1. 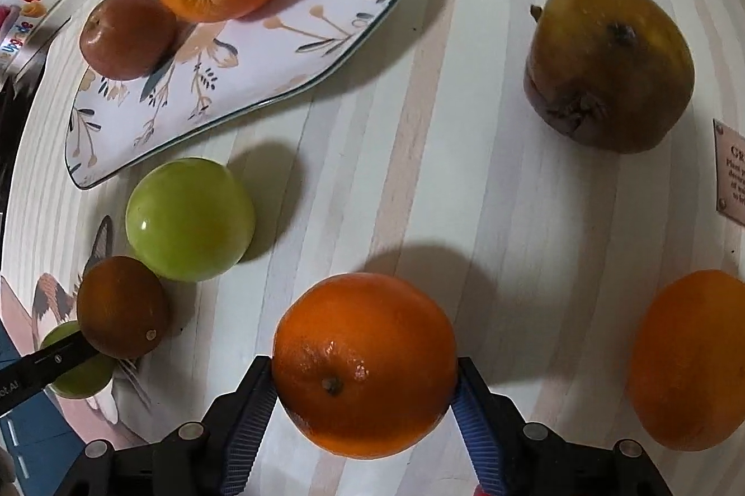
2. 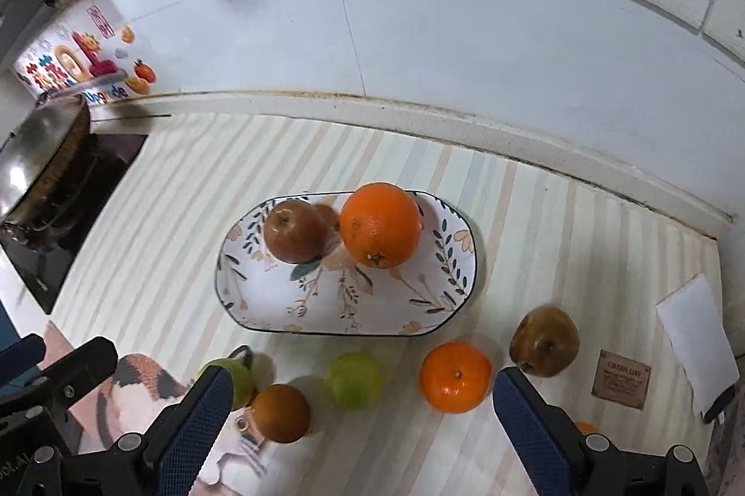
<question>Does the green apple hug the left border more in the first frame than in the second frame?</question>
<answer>yes</answer>
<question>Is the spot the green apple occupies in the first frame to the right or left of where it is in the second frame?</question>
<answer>left</answer>
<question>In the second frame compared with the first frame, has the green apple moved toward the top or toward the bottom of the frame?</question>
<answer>toward the bottom</answer>
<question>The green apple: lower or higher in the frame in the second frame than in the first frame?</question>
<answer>lower</answer>
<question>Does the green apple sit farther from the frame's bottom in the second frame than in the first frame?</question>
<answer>no</answer>
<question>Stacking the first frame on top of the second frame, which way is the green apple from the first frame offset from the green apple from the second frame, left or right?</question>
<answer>left</answer>
